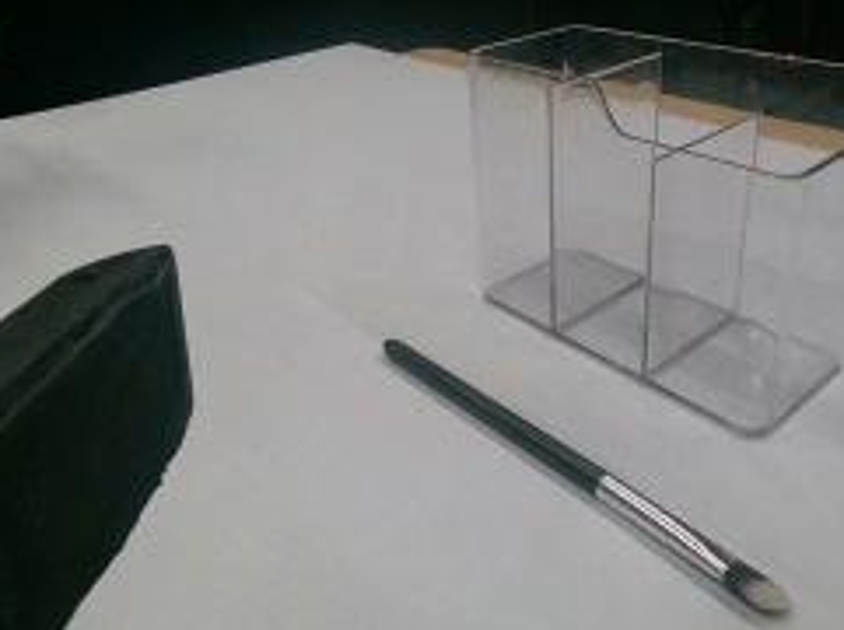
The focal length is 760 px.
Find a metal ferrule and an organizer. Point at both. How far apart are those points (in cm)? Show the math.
Metal ferrule: pixel (618, 495), depth ≈ 20.8 cm
Organizer: pixel (677, 159), depth ≈ 21.4 cm
Offset across the image ≈ 9.4 cm
Depth offset = 21.4 − 20.8 = 0.6 cm
Distance = √(offset across the image² + depth offset²) = √(9.4² + 0.6²) = 9.4 cm
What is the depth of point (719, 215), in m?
0.210
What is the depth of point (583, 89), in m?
0.232
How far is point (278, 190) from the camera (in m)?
0.429
